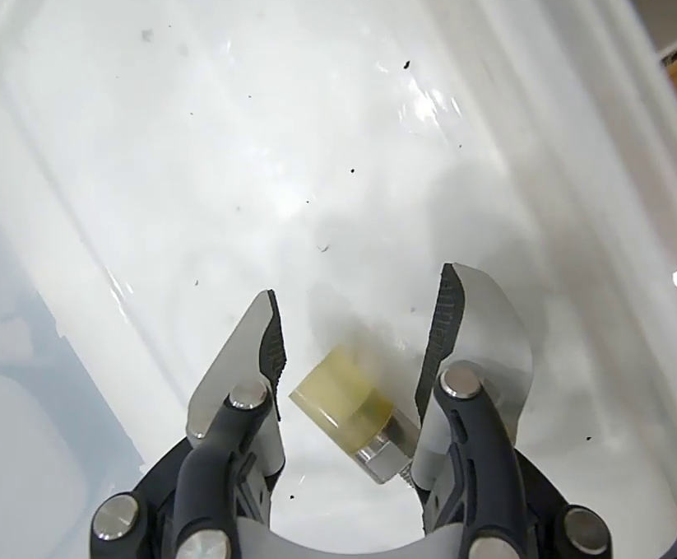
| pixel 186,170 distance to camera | 6.3 inches |
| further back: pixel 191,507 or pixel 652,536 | pixel 652,536 |
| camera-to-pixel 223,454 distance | 2.9 inches |
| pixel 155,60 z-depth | 6.0 inches |
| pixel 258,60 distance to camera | 5.3 inches |
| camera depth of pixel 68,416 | 9.9 inches |
